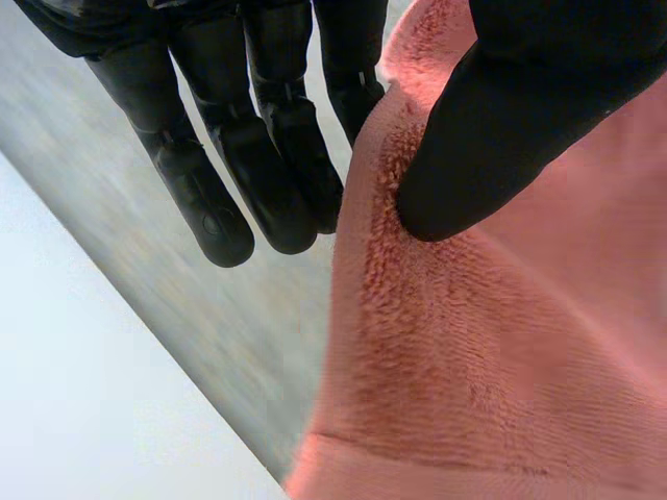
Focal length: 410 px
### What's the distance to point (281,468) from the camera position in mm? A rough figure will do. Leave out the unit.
562

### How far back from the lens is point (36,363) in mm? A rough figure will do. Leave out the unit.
533

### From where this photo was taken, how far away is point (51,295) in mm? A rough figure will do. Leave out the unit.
586

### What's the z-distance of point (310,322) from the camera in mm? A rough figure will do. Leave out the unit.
577

